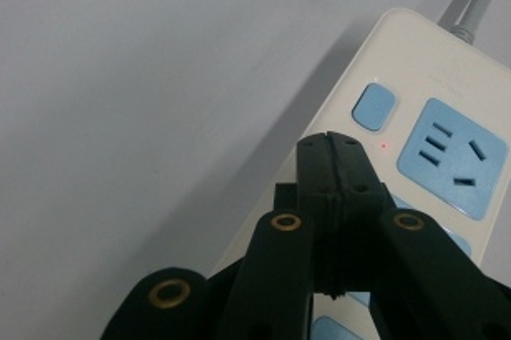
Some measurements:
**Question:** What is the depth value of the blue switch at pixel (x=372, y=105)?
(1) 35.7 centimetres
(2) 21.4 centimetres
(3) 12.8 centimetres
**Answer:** (3)

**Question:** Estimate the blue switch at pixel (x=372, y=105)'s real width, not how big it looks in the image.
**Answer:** 1.2 centimetres

